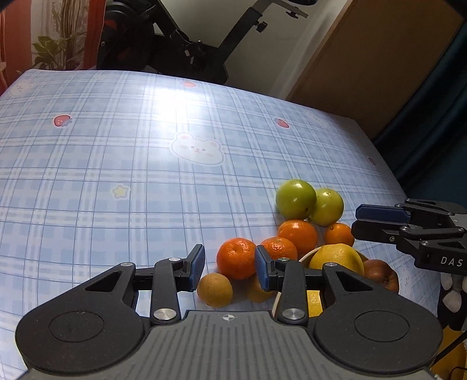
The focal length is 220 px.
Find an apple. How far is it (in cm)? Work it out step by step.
Position in the image: (295, 197)
Endpoints: (275, 199), (316, 199)
Size in the image = 316 - 275 = 41 px
Real size ≈ 4.3 cm
Distance = focal length · real size / size in the image = 220 · 4.3 / 41 = 23.1 cm
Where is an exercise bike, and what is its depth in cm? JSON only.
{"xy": [130, 45], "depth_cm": 71.6}
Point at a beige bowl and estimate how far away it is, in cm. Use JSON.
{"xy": [310, 255], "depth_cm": 18.6}
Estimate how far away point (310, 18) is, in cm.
67.8
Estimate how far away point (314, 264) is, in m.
0.182
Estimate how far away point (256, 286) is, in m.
0.163
